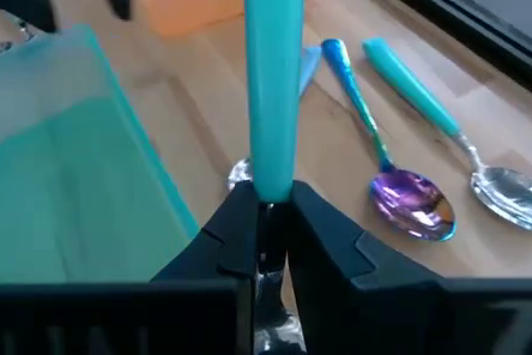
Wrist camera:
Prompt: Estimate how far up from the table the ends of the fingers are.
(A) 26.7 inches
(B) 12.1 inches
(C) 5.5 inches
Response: C

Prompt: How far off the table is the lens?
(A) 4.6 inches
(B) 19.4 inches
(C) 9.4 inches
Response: C

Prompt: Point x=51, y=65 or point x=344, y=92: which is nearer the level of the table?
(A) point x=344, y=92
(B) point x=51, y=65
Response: A

